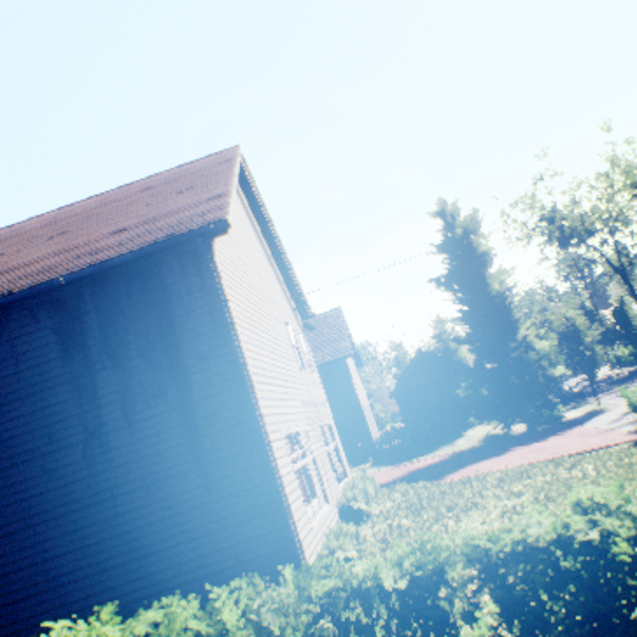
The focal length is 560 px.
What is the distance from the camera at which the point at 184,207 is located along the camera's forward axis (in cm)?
1274

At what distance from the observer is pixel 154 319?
1111cm

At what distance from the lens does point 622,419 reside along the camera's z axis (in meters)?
25.2

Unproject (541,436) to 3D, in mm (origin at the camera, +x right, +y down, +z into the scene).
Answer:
(11347, 5950, 27488)

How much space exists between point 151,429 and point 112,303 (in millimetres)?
2571

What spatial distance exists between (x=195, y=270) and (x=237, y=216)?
15.0 feet

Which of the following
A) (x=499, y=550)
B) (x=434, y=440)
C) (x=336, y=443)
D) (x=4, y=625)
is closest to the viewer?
(x=499, y=550)

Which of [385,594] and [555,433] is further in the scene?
[555,433]

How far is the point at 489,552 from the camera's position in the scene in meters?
5.99

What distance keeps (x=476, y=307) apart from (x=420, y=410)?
887 centimetres

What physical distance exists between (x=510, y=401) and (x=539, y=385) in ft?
6.21

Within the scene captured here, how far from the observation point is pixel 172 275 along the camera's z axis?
36.7 ft

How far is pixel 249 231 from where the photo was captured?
16.5m

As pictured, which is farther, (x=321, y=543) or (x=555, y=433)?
(x=555, y=433)

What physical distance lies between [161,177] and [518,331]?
73.7 ft

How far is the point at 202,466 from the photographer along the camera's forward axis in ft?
34.6

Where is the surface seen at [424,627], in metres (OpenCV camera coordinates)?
(1.14, 3.25, 5.87)

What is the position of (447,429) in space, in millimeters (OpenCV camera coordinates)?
(8028, 6811, 33978)

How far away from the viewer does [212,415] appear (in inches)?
420

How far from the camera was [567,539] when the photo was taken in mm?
5715

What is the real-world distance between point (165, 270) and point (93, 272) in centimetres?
128

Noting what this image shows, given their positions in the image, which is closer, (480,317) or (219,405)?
(219,405)

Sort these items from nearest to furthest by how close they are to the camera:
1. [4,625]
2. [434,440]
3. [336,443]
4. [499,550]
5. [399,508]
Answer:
[499,550] < [4,625] < [399,508] < [336,443] < [434,440]
